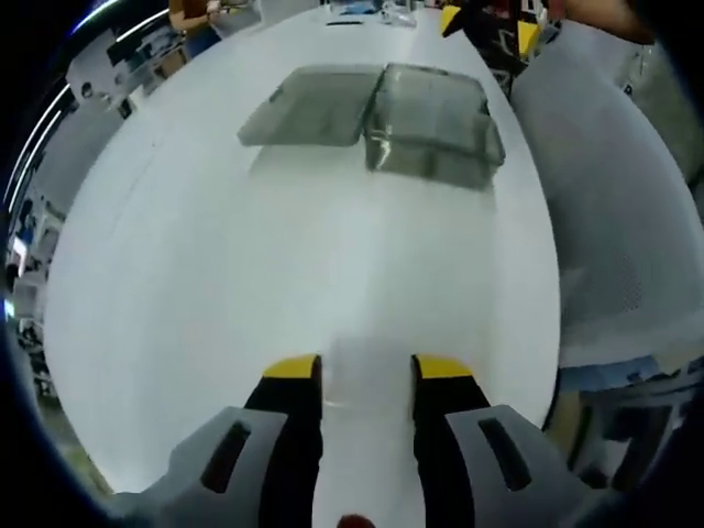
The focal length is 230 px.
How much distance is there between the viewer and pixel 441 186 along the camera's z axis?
19.2 cm

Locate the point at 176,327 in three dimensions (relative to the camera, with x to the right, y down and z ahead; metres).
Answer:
(-0.163, 0.062, 0.150)

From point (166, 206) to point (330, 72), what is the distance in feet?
0.849

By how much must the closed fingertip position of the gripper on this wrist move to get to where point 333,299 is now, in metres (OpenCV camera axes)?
(-0.017, -0.020, 0.035)

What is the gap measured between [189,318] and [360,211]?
0.565ft

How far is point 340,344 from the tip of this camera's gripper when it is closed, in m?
0.027

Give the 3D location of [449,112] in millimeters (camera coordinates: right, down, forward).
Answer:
(76, -126, 167)

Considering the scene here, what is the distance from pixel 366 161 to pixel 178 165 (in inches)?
10.17

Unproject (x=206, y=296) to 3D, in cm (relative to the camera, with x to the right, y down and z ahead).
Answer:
(-12.9, 3.3, 16.0)

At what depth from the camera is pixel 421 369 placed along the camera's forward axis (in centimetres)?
9.1

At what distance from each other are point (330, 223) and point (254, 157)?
0.410ft

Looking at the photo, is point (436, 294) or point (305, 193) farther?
point (305, 193)

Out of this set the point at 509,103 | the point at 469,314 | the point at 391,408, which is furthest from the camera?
the point at 509,103

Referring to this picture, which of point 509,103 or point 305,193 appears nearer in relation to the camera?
point 305,193

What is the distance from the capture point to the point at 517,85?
0.250 meters

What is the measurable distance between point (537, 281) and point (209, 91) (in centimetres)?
61.4

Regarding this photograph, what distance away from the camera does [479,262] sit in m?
0.166

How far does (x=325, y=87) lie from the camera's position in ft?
0.710

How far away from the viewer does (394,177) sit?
197mm

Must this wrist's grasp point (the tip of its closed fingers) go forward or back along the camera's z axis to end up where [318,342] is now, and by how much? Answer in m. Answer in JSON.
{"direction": "forward", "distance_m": 0.024}

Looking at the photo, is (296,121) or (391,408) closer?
(391,408)

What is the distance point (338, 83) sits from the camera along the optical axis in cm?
21.6

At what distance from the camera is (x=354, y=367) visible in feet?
0.463

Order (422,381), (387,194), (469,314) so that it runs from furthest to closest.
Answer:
(387,194), (469,314), (422,381)

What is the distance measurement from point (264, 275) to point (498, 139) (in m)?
0.223

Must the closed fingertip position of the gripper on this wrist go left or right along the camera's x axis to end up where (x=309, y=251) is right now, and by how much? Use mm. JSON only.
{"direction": "left", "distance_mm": 37}

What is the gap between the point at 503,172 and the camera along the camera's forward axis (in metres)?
0.202
